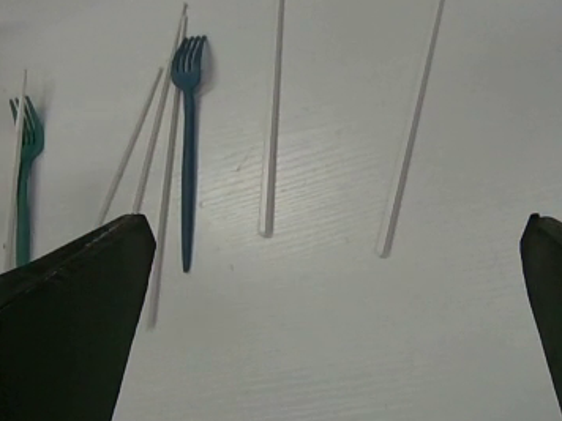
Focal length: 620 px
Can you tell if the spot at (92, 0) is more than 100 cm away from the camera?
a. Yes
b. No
b
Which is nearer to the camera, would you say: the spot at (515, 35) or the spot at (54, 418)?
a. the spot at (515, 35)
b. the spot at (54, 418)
b
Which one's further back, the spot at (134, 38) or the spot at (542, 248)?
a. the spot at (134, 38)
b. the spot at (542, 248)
a
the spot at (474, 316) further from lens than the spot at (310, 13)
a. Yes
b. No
b
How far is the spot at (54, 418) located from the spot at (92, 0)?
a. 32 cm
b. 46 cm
b
